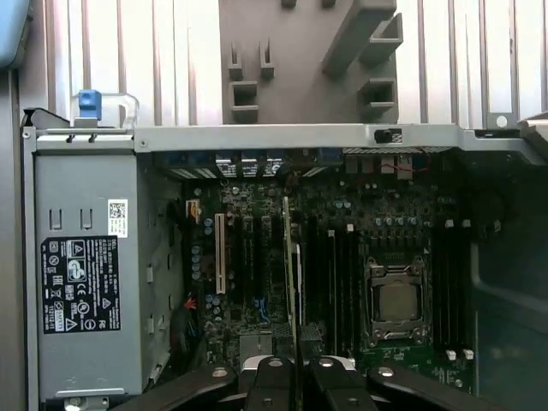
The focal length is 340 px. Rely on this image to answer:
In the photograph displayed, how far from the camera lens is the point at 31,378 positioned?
0.221 meters

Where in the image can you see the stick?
[288, 256]

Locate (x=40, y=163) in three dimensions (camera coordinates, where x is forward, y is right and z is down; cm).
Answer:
(22.2, -15.4, -3.1)

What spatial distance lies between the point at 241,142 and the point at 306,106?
0.194 meters

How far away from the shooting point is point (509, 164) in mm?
296

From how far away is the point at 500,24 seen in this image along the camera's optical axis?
0.417 metres

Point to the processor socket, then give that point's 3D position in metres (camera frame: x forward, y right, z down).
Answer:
(395, 299), at (0.382, 0.139, 0.100)

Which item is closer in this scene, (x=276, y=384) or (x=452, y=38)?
(x=276, y=384)

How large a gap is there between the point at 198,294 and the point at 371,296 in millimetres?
192

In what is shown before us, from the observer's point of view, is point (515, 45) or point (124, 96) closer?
point (124, 96)

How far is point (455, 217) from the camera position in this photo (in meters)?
0.390

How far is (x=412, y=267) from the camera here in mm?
386

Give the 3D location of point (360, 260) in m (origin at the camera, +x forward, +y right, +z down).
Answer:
(0.385, 0.099, 0.057)

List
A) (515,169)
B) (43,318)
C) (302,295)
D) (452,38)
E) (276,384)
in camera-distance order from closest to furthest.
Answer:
1. (276,384)
2. (43,318)
3. (515,169)
4. (302,295)
5. (452,38)

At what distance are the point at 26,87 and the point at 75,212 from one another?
0.255 meters

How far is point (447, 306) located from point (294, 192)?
221mm

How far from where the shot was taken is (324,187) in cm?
38.4

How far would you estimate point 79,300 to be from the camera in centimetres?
22.5

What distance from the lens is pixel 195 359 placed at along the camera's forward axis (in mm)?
301
